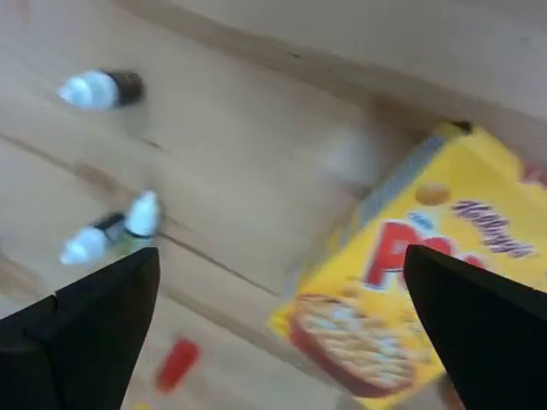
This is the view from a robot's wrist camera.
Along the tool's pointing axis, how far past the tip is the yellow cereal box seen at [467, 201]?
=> 3.4 cm.
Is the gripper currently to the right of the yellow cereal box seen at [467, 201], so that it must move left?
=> No.
